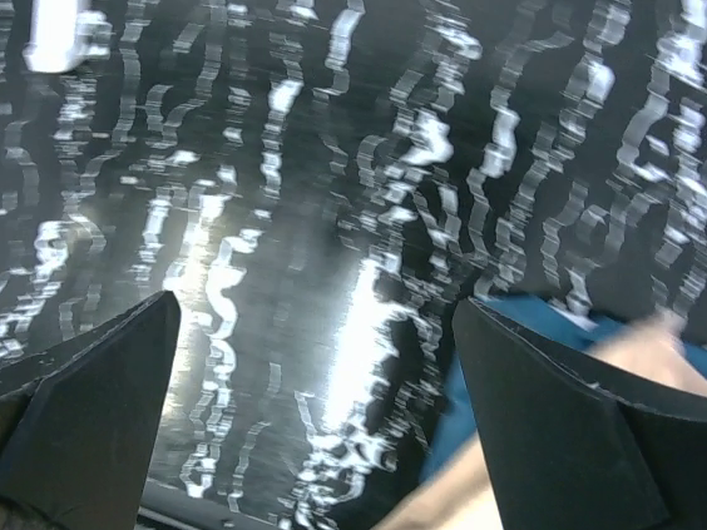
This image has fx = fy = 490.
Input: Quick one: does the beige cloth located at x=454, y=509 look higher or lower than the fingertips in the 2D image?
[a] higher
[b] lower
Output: [b] lower
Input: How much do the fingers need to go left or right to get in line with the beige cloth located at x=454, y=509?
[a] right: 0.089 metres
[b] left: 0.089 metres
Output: [a] right: 0.089 metres
